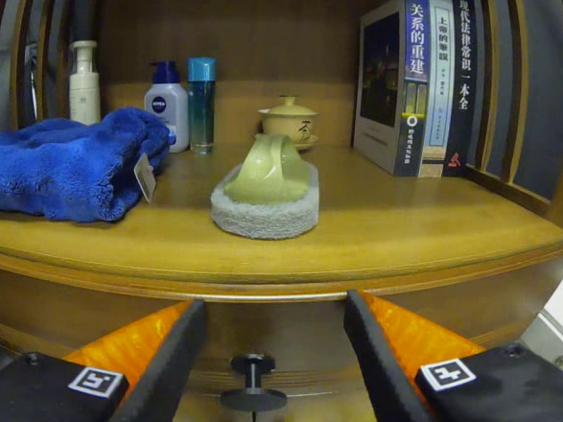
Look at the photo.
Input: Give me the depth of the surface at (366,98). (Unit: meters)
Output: Roughly 0.409m
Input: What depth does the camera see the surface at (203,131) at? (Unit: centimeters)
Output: Roughly 40.0cm
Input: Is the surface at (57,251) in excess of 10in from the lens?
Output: No
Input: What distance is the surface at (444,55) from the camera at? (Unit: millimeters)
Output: Roughly 273mm
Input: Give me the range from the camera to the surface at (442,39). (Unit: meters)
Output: Roughly 0.264m
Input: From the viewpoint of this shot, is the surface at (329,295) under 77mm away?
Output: No
